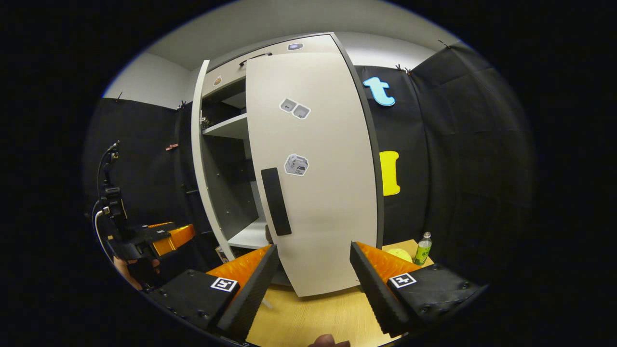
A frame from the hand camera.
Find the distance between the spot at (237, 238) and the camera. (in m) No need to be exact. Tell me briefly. It's roughly 0.48 meters from the lens.
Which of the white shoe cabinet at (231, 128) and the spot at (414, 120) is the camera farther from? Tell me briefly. The spot at (414, 120) is further away.
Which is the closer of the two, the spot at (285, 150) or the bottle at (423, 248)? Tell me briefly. Pretty sure it's the spot at (285, 150).
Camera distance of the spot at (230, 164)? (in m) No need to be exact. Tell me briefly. 0.57 meters, roughly.
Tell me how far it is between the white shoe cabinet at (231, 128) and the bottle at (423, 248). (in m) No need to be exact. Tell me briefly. It comes to 0.93 meters.
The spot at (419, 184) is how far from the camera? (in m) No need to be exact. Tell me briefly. Roughly 0.90 meters from the viewpoint.
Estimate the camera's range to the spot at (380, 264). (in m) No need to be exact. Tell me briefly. It's 0.09 meters away.
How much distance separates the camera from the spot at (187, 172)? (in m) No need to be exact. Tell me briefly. Looks like 1.24 meters.
